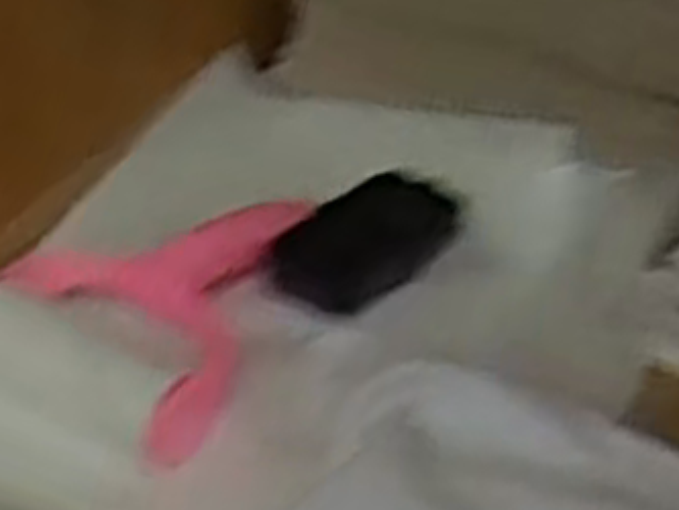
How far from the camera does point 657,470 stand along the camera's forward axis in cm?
64.1

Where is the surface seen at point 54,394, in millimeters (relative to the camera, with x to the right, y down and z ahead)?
(-117, 57, 632)

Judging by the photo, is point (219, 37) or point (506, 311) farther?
point (219, 37)

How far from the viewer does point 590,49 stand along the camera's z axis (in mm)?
760

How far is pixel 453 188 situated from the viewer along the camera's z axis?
74.9 cm

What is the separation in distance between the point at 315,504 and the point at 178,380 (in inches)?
4.10

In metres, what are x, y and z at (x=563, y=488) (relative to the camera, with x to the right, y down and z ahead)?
(0.090, 0.093, 0.616)

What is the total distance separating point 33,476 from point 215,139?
256 millimetres

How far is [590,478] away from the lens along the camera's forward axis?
2.049 feet

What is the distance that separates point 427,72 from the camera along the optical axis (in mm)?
814

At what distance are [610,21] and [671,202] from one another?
0.320 feet

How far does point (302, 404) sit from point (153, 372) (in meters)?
0.066

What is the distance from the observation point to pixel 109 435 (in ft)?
2.057

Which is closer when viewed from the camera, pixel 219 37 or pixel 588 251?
pixel 588 251

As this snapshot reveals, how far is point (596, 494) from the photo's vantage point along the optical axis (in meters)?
0.618

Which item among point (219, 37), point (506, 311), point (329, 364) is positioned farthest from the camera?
point (219, 37)

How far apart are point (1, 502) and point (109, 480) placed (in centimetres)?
4.3

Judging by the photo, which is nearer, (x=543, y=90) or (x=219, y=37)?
(x=543, y=90)

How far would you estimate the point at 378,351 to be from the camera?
0.648 meters

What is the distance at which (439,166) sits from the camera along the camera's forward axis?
75.6 cm

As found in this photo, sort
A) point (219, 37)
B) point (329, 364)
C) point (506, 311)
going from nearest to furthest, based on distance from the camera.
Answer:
point (329, 364)
point (506, 311)
point (219, 37)

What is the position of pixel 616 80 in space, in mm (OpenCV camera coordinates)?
(138, -87, 759)

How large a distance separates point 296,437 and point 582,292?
192 millimetres
